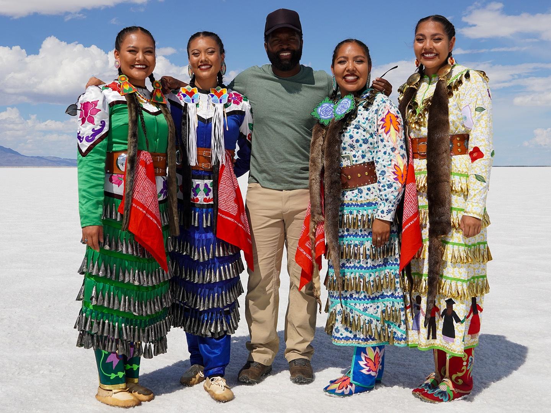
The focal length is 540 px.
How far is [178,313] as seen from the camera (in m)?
3.88

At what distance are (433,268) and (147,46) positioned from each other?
7.57 ft

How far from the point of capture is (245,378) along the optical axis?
396 centimetres

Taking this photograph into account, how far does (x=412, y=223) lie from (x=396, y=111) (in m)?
0.72

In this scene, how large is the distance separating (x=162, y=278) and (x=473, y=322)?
2051 millimetres

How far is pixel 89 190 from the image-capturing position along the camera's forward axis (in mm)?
3239

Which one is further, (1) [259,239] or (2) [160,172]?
(1) [259,239]

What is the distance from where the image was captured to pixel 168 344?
484cm

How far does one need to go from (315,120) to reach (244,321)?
2421mm

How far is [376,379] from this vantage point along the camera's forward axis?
12.8 ft

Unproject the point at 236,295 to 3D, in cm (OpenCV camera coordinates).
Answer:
(-28, 64, 389)

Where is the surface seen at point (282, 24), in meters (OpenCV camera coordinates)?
(0.06, -1.36, 4.03)

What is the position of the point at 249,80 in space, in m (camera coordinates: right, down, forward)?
(-0.20, -0.98, 4.19)

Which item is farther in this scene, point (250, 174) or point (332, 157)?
point (250, 174)

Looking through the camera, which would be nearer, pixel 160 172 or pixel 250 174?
pixel 160 172

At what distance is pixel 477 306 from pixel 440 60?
1616mm

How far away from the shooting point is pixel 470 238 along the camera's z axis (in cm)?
343

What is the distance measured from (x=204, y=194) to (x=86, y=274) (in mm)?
922

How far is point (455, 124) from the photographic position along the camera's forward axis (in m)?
3.37

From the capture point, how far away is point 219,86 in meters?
3.93

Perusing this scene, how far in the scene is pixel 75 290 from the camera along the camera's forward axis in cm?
647
